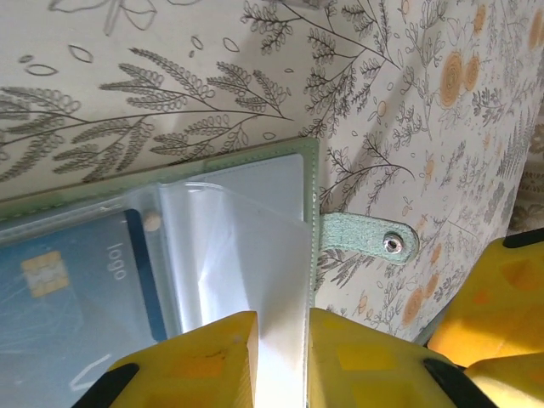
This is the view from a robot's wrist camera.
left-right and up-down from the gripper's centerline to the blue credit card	5.6 cm to the left, 0.5 cm up.
